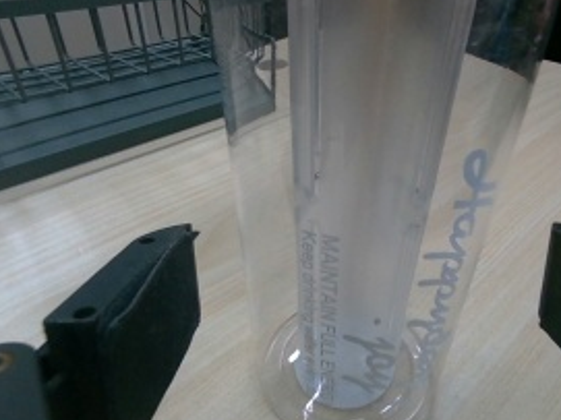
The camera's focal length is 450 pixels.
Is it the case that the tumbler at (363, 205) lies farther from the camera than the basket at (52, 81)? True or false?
false
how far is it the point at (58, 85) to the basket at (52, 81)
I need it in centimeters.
1.9
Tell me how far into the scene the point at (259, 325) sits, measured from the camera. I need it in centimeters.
13.6
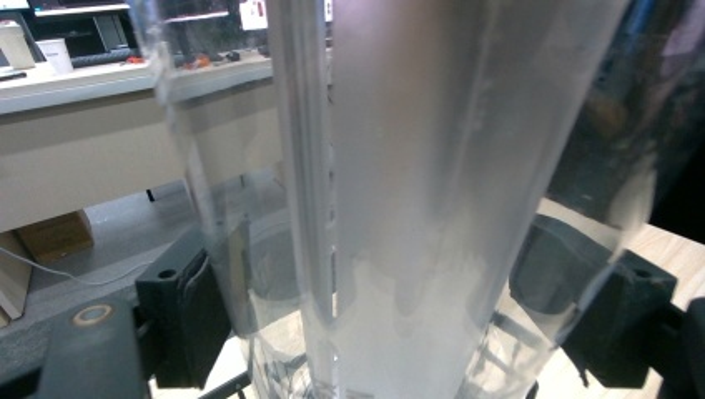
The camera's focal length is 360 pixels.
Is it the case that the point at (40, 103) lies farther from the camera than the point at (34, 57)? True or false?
false
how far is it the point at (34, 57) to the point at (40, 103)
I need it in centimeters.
42.9
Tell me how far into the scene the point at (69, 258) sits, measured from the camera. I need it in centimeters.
151.0
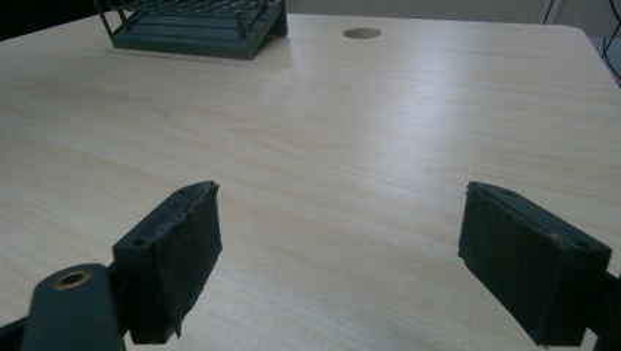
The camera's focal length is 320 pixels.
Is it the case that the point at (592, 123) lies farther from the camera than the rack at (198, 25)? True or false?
false
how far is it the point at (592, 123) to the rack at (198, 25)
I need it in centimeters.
41.8
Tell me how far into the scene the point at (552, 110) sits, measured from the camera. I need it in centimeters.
24.4
